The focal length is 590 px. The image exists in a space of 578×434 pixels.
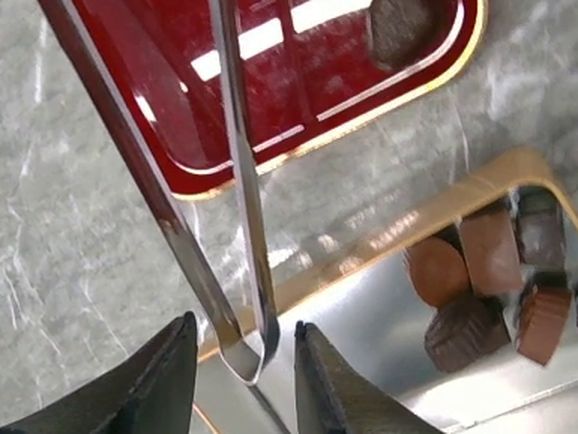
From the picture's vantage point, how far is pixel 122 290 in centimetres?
33.4

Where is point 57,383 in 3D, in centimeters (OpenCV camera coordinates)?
(-15.2, 11.0, 37.4)

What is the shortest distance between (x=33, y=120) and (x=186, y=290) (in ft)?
0.40

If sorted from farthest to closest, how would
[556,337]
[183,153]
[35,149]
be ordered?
[35,149] > [183,153] > [556,337]

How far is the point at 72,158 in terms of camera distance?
12.35 inches

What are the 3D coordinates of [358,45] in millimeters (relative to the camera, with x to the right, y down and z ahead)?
(29, -72, 255)

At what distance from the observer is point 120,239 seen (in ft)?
1.06

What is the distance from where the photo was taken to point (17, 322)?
0.36 metres

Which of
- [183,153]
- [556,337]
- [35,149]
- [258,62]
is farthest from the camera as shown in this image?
[35,149]

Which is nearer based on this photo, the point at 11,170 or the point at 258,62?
the point at 258,62

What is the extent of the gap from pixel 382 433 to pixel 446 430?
0.25 metres

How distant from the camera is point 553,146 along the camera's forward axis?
25.0 cm

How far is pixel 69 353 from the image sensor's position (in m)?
0.36

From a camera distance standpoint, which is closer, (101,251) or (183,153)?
(183,153)

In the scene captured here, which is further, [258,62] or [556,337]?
[258,62]

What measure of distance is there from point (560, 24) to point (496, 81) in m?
0.03

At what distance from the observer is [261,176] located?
0.29 metres

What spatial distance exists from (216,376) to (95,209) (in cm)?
11.3

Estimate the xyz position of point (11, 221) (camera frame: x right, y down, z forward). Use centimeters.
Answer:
(-16.3, 0.3, 33.9)

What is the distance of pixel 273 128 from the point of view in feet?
0.91

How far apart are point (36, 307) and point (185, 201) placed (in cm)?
13.1

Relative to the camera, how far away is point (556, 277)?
26.0 cm

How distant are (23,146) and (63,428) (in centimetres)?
27.8
